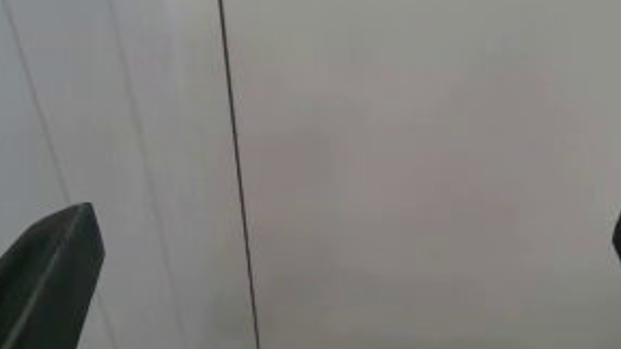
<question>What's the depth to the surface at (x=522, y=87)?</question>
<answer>0.477 m</answer>
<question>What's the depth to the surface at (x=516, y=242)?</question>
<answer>0.563 m</answer>
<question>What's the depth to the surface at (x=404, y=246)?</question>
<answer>0.575 m</answer>
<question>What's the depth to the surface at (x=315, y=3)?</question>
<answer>0.452 m</answer>
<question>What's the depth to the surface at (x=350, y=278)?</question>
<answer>0.603 m</answer>
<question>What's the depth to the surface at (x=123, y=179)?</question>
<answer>0.361 m</answer>
